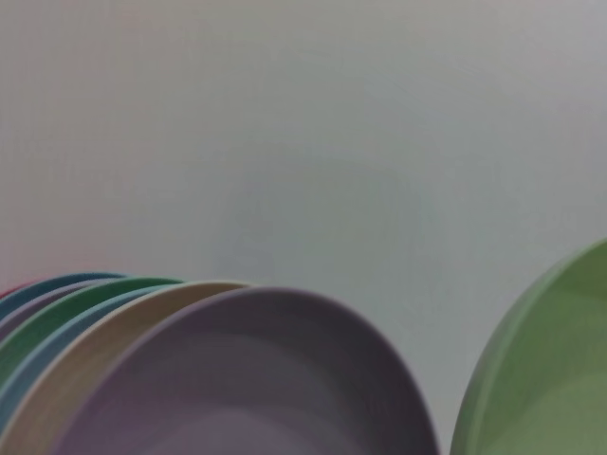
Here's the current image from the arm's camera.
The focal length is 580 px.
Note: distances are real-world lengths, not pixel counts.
Can you estimate how far the spot at (x=150, y=65) is from the spot at (x=566, y=245)? Reply in plain English.
Looks like 348 mm.
Can you estimate how far the spot at (x=352, y=167) is from the spot at (x=341, y=252)? Reply in plain English.
Looks like 67 mm.
Can you estimate how far the spot at (x=425, y=111) is from the spot at (x=405, y=238)? Reply in plain English.
Looks like 103 mm.
